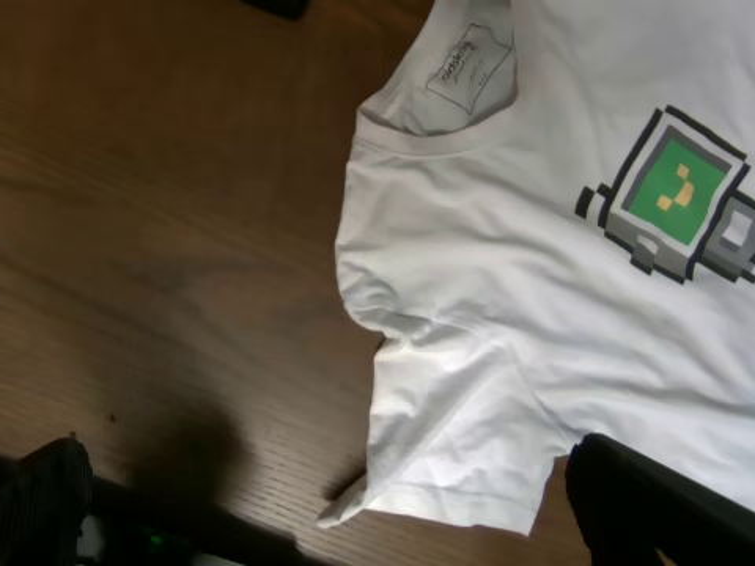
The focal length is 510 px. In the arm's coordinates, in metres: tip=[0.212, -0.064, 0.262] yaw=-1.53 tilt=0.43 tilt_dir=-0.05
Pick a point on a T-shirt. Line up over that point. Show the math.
T-shirt: pixel (584, 233)
Spot straight below the gripper: (312, 320)
Gap right in the image ~ 0.190 m
Gap up in the image ~ 0.063 m
Image right, in the arm's axes = (cos(yaw), sin(yaw)) = (cos(-1.53), sin(-1.53)) = (0.041, -0.999)
Image up, in the arm's axes = (-sin(yaw), cos(yaw)) = (0.999, 0.041)
Move = gap right * image right + gap up * image up = 0.190 * (0.041, -0.999) + 0.063 * (0.999, 0.041) = (0.071, -0.187) m
Target = tip + move = (0.212, -0.064) + (0.071, -0.187) = (0.283, -0.251) m
Distance to move = sqrt(0.071**2 + (-0.187)**2) = 0.200 m
Lined up before moving (within 0.02 m)? 0.200 >= 0.02, so no
